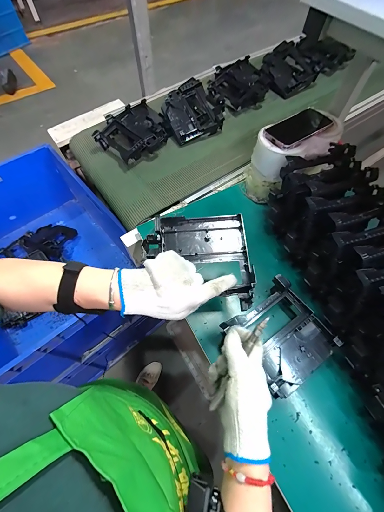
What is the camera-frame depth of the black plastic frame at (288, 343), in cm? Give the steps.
Edges: (228, 319), (290, 395)
Real size parallel to the image plane ~ 18.3 cm
Size in pixels = sqrt((290 - 228)**2 + (395 - 319)**2) = 98 px
Focal length ~ 240 px
Depth = focal length * real size / size in pixels = 240 * 18.3 / 98 = 44.8 cm
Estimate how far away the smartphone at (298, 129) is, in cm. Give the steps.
Edges: (270, 142), (327, 116)
Real size parallel to the image plane ~ 14.7 cm
Size in pixels = sqrt((327 - 270)**2 + (142 - 116)**2) = 63 px
Depth = focal length * real size / size in pixels = 240 * 14.7 / 63 = 56.0 cm
